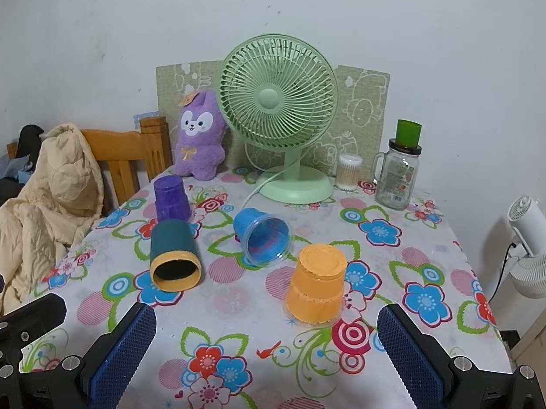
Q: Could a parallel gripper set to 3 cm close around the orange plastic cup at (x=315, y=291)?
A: No.
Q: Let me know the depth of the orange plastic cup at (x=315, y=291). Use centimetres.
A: 27.0 cm.
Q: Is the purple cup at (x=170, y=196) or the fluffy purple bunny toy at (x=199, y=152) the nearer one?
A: The purple cup.
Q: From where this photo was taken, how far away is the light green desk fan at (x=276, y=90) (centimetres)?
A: 38.6 cm.
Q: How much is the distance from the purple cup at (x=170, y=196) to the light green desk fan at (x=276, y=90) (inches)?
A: 9.8 in.
